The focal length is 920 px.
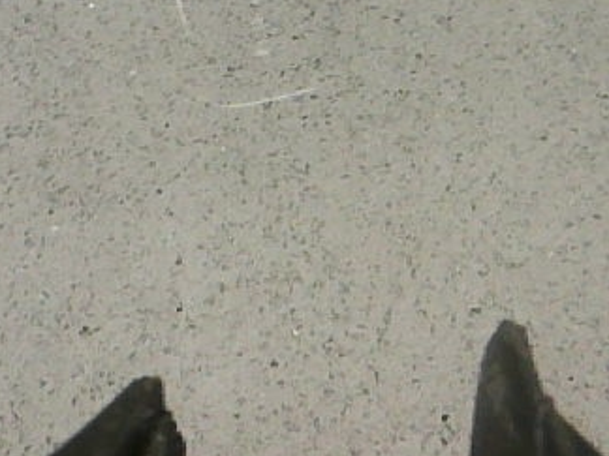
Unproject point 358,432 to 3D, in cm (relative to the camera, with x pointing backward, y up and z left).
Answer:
(-29.8, -6.6, -1.7)

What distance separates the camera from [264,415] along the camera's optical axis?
0.30 m

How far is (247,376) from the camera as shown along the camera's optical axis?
0.31 meters

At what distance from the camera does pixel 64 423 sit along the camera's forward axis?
306 mm

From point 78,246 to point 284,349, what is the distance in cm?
8.8

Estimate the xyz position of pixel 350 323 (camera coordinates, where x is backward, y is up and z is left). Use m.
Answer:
(-0.319, -0.033, -0.016)

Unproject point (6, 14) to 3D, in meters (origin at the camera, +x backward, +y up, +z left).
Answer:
(-0.408, 0.093, 0.129)

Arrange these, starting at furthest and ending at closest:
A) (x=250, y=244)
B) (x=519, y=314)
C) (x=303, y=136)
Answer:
(x=303, y=136) → (x=250, y=244) → (x=519, y=314)

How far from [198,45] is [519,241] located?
158 millimetres

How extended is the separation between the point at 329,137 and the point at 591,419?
0.14 metres

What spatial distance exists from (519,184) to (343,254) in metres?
0.07

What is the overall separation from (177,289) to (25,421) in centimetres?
6.6

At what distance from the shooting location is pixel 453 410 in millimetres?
300

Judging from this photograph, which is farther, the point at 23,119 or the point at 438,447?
the point at 23,119

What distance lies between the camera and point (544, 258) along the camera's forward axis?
0.33m

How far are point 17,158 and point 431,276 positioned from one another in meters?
0.17

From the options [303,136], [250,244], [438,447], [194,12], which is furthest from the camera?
[194,12]

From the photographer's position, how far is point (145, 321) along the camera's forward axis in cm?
32.4

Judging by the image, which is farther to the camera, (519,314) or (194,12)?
(194,12)

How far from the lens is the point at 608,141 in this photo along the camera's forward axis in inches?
13.88

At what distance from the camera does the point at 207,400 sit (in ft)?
1.01

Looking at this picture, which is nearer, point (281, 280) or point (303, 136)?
point (281, 280)

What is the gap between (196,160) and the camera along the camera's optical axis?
360 millimetres
